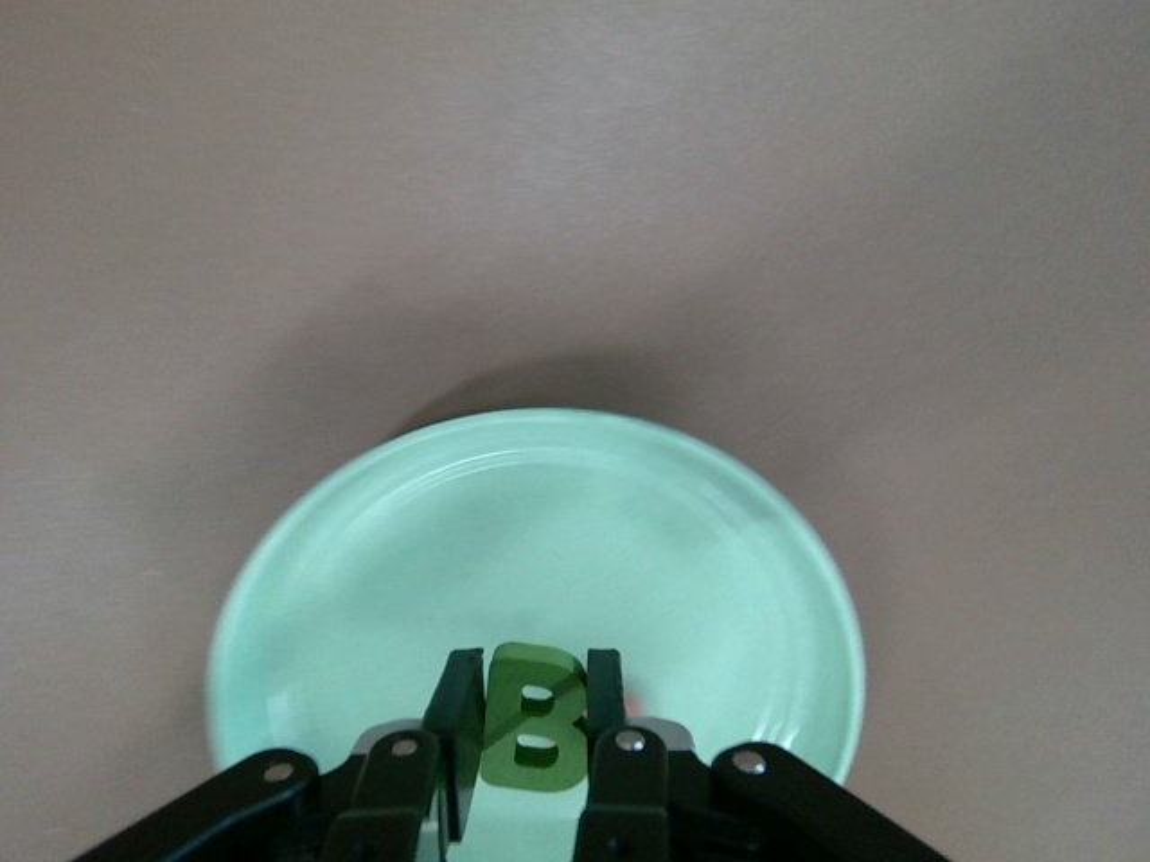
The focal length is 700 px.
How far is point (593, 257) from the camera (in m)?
0.20
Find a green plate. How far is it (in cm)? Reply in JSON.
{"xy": [572, 530], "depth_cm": 21.9}
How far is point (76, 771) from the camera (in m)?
0.24
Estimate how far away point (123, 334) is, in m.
0.20
